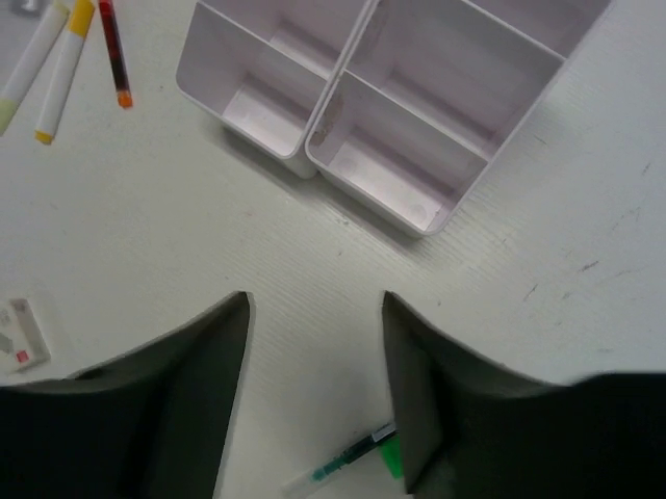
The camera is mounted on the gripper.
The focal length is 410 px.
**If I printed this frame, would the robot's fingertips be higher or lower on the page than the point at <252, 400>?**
Higher

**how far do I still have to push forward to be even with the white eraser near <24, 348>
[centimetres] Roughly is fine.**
6 centimetres

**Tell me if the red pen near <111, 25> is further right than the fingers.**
Nope

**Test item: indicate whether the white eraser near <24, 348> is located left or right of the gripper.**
Left

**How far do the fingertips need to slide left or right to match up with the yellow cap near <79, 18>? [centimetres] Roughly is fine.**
Left: 21 centimetres

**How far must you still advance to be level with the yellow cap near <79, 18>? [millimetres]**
280 millimetres

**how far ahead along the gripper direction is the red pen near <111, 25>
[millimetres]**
274 millimetres

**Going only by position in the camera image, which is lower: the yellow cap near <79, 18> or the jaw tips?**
The jaw tips

